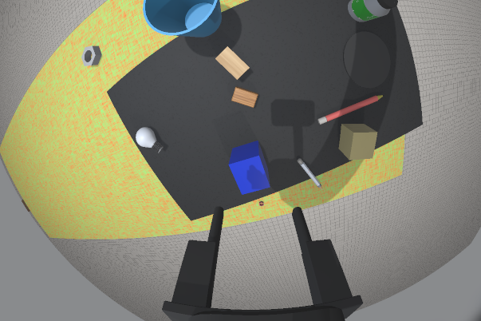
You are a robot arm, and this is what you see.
fingertips to the block @ column 232, row 63	8.0 inches
Camera frame vertical offset sign from the tool axis for the pen @ column 348, row 109	up
fingertip-to-cup distance	11.6 inches
claw alignment to the cube @ column 357, row 141	right: 6.7 inches, up: 0.2 inches
forward gap from the fingertips along the approach axis to the block @ column 249, row 168	5.5 inches
